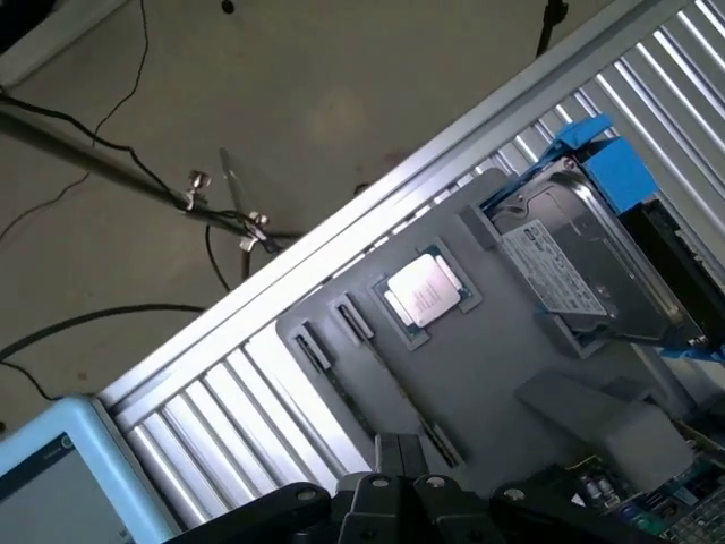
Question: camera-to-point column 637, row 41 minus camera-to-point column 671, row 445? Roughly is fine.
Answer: Around 6 inches deeper.

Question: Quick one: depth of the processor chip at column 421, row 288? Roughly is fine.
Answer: Roughly 12 inches.

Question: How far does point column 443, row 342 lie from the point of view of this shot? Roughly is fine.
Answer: It's about 13 inches away.

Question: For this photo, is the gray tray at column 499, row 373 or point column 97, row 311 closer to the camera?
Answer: I'd say the gray tray at column 499, row 373.

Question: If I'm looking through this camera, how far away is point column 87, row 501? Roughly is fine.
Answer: 12 inches, roughly.

